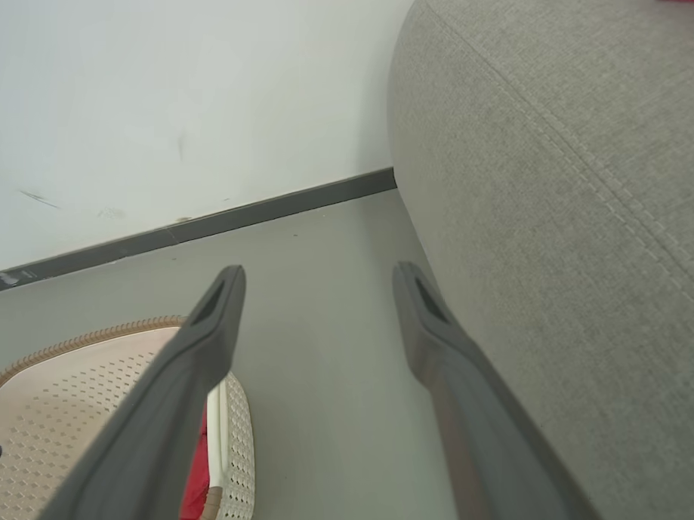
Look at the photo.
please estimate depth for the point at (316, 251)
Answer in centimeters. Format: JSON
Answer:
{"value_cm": 58}
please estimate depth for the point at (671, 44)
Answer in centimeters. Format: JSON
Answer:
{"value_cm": 18}
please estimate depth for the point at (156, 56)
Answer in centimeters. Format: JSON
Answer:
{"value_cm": 39}
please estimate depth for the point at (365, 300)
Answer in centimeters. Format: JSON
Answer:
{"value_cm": 52}
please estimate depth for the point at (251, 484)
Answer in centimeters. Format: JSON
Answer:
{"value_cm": 37}
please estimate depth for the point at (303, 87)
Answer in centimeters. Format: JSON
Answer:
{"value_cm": 46}
